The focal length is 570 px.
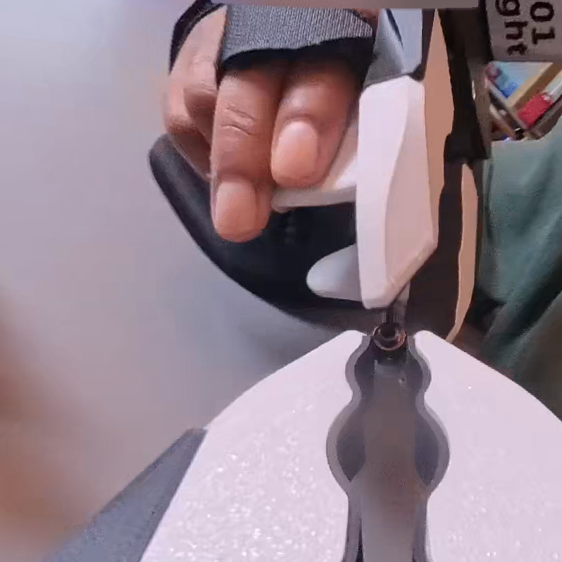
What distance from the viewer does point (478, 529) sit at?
0.069m

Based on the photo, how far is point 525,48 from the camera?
0.732 ft

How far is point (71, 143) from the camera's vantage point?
312 mm

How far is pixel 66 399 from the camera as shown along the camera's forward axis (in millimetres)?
196

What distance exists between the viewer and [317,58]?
16.6 centimetres

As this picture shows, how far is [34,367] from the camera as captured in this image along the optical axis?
0.654 feet

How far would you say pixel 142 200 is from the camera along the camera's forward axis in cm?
31.3

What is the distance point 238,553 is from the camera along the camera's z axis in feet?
0.233

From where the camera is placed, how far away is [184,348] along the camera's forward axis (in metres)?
0.247
